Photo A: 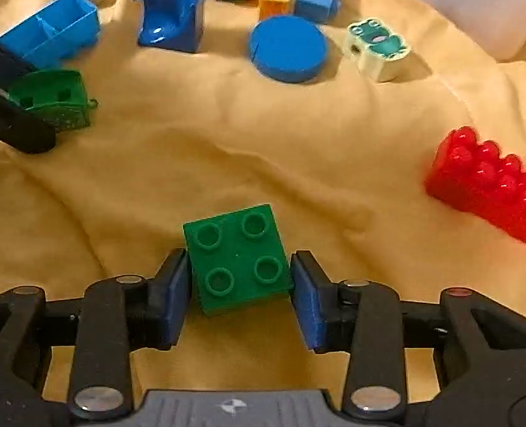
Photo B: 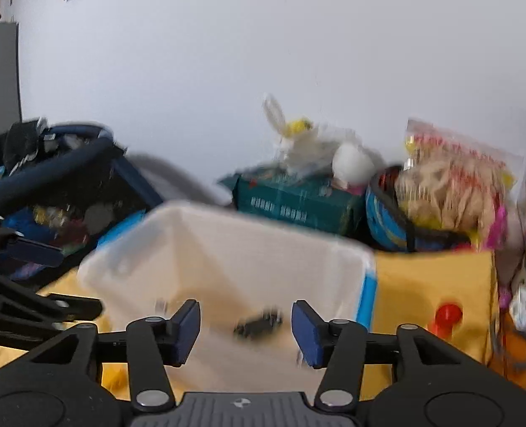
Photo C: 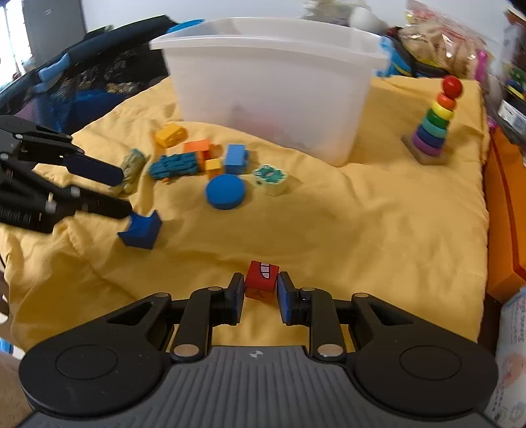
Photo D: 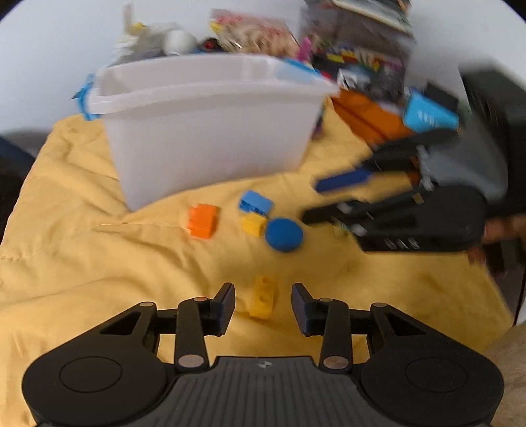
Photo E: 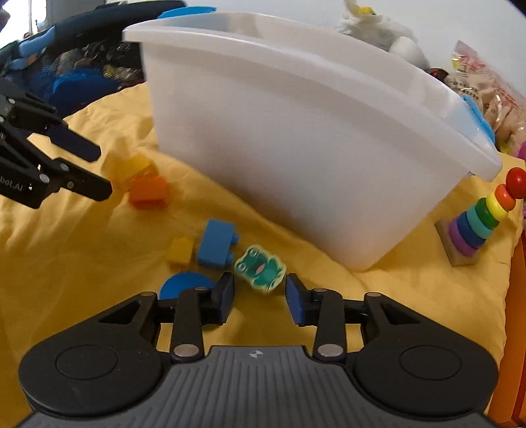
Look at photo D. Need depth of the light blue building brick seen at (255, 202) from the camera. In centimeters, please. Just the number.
25.4
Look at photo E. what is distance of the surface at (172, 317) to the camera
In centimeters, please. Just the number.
8.3
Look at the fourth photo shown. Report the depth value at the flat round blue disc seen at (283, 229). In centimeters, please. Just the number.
24.1
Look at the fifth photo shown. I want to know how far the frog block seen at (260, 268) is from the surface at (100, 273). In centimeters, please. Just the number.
10.6
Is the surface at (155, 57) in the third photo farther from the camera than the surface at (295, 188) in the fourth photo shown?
Yes.
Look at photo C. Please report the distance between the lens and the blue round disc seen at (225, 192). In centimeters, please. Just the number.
21.5
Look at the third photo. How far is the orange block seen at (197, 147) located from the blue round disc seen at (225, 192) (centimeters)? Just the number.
7.0
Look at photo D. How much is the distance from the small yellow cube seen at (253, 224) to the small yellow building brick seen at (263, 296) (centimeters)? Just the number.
7.4
